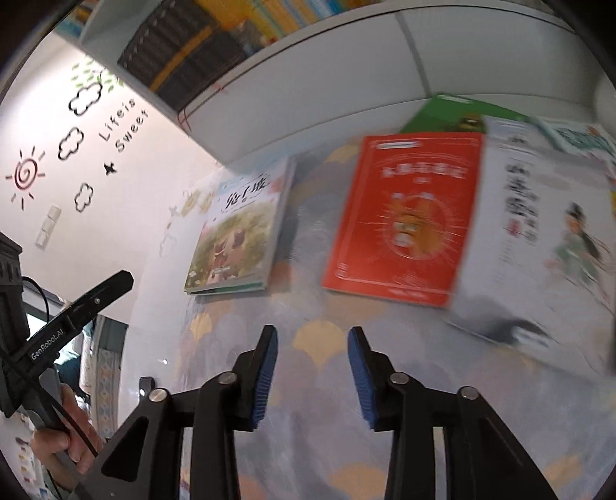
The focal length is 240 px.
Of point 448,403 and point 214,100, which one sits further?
point 214,100

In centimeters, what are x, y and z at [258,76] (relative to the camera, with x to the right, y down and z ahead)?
(-8.7, -32.4, 29.5)

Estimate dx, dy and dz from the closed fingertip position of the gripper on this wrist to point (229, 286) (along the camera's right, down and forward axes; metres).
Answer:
(-0.103, -0.015, 0.161)

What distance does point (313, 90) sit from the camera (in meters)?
0.32

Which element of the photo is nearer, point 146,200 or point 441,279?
point 441,279

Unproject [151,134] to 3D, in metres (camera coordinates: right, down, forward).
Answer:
(-1.051, -0.898, 1.138)

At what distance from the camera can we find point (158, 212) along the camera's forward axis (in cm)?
125.1

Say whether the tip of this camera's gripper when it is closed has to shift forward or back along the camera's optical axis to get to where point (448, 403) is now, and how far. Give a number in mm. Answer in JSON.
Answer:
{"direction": "back", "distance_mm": 65}

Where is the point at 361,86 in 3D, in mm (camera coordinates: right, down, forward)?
(83, -294, 293)

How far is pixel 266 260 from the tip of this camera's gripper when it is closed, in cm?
15.5

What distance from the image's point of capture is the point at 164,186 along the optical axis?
1276mm

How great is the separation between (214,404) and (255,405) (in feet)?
0.05

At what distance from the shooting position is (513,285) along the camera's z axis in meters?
0.13

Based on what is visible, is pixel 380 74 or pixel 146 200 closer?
pixel 380 74

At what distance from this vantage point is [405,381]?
0.08 m

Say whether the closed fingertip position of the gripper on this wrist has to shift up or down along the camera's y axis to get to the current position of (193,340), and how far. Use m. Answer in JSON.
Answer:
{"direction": "down", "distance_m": 0.070}

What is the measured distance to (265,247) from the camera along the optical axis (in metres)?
0.27

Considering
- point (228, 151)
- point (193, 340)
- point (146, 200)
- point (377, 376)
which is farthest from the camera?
point (146, 200)

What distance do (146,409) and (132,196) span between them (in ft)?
4.99

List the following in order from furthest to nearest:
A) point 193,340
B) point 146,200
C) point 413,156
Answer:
point 146,200
point 193,340
point 413,156

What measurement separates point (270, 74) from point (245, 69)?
0.04 m

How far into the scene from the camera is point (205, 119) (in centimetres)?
38.4

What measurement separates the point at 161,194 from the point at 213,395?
5.236ft

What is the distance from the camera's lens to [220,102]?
0.35m

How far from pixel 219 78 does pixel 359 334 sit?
0.46 metres

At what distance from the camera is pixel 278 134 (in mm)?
418

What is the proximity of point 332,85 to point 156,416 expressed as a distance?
435mm
